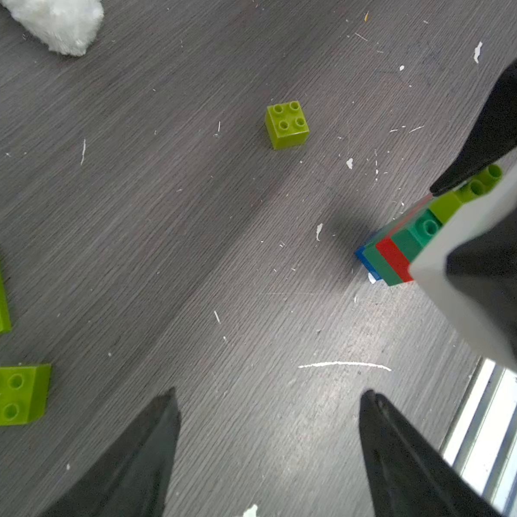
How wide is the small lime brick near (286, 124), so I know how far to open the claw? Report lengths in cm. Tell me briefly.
The estimated width of the small lime brick near (286, 124) is 3.5 centimetres.
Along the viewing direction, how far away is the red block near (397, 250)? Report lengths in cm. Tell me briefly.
The camera is separated from the red block near (397, 250) by 18.3 centimetres.
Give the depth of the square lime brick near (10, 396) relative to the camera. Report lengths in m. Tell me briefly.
The camera sees the square lime brick near (10, 396) at a depth of 0.180 metres.
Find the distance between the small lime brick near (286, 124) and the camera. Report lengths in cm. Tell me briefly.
The camera is separated from the small lime brick near (286, 124) by 25.4 centimetres.
